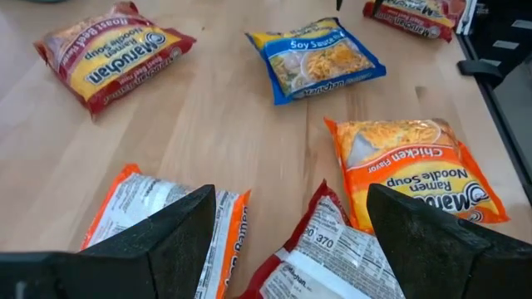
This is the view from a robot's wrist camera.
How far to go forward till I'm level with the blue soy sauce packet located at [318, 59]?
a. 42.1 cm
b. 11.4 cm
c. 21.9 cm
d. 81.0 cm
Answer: c
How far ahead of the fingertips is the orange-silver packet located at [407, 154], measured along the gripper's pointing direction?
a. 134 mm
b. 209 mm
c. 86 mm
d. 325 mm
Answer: a
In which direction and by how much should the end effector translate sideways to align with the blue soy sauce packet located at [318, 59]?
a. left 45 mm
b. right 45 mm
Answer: b
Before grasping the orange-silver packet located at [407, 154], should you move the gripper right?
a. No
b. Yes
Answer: b
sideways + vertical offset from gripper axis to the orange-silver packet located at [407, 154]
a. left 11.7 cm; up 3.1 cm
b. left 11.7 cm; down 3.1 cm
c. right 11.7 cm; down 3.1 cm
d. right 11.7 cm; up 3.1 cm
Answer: c
